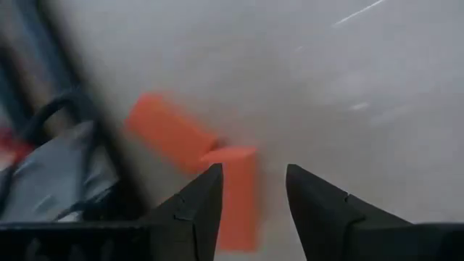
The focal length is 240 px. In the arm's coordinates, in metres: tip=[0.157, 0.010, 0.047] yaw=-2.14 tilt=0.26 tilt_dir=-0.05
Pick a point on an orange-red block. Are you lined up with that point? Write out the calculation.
Orange-red block: pixel (176, 136)
Where the gripper would land: (259, 148)
Error right in the picture ≈ -0.056 m
Error up in the picture ≈ 0.010 m
Picture right, in the arm's axes = (cos(yaw), sin(yaw)) = (cos(-2.14), sin(-2.14)) = (-0.539, -0.842)
Picture up, in the arm's axes = (-sin(yaw), cos(yaw)) = (0.842, -0.539)
Move = error right * picture right + error up * picture up = -0.056 * (-0.539, -0.842) + 0.010 * (0.842, -0.539) = (0.039, 0.042) m
New position = tip + move = (0.157, 0.010) + (0.039, 0.042) = (0.196, 0.052) m
Distance to move = sqrt(0.039^2 + 0.042^2) = 0.057 m
Lined up (within 0.02 m)? 0.057 >= 0.02, so no
